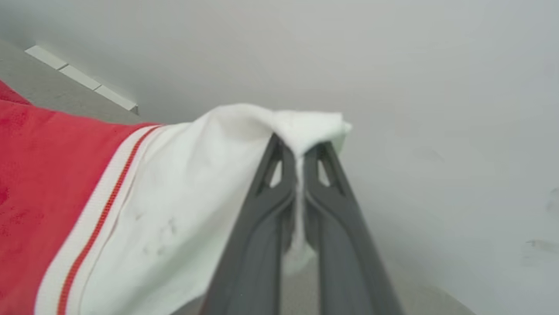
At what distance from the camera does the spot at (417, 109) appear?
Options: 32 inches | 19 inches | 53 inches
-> 19 inches
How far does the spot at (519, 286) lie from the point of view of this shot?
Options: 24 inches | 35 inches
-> 24 inches
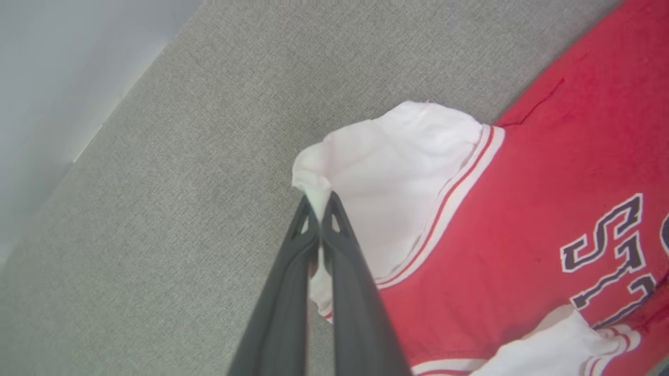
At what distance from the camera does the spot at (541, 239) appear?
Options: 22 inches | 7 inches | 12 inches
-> 7 inches
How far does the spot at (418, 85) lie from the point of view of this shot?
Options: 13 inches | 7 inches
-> 7 inches
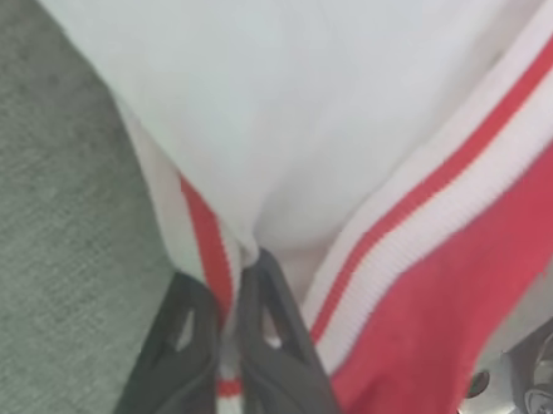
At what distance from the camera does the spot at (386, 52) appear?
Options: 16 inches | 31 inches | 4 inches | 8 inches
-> 4 inches
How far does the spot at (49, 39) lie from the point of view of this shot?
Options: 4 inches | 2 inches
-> 4 inches
